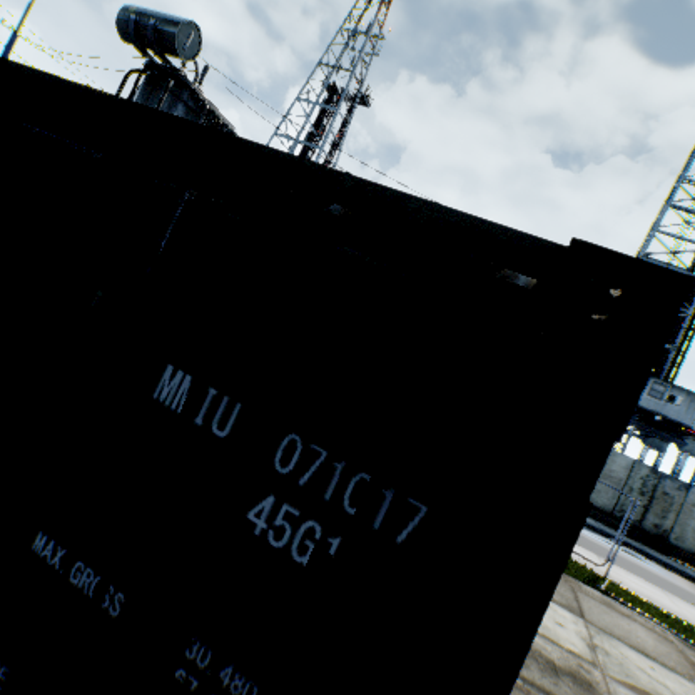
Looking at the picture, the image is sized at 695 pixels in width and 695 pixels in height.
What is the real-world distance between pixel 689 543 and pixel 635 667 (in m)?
20.4

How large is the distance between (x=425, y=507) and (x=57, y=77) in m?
1.85

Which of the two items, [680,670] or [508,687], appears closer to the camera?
[508,687]

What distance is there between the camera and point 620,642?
925cm

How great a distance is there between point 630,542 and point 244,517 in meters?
27.1

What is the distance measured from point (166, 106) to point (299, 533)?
41.5 feet

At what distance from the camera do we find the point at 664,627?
11.4 m

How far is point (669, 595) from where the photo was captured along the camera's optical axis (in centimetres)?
1555

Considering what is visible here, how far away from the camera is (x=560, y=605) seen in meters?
9.73

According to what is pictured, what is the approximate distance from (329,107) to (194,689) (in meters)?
51.7

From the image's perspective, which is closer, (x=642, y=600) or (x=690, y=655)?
(x=690, y=655)

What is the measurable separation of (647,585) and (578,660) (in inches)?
388

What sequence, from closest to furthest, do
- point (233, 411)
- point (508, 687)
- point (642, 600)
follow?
point (508, 687) < point (233, 411) < point (642, 600)

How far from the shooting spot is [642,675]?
8164 millimetres

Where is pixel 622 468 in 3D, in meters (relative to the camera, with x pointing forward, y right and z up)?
(26.11, 13.24, -5.75)

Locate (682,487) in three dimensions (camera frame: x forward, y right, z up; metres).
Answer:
(25.28, 15.60, -6.42)

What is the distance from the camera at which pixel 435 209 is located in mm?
1343

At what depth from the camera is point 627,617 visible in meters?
11.1

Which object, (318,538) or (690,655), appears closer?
(318,538)

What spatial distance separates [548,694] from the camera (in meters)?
6.19

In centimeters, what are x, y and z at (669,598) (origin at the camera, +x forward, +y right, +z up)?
(1505, 883, -685)

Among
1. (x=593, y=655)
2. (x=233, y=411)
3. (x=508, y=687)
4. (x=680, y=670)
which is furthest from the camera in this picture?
(x=680, y=670)

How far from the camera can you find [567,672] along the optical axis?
7.01 metres
